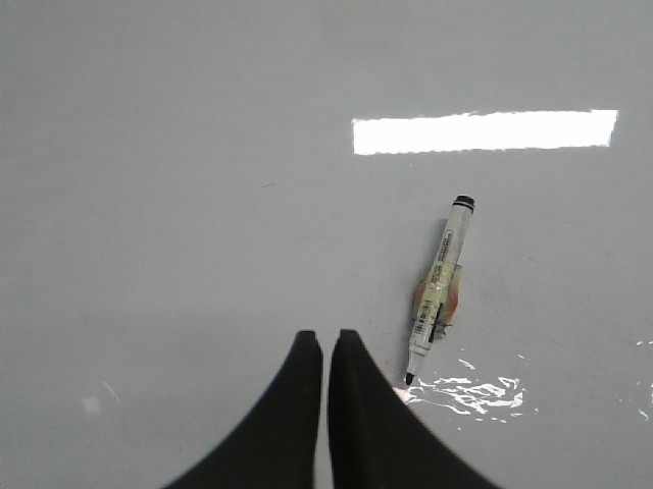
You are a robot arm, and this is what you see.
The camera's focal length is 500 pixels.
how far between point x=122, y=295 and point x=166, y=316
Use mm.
36

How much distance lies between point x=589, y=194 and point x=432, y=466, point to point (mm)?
375

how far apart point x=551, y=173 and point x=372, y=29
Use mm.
187

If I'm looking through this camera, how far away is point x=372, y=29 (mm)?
426

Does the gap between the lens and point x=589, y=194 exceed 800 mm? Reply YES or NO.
NO

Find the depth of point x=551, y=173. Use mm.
391

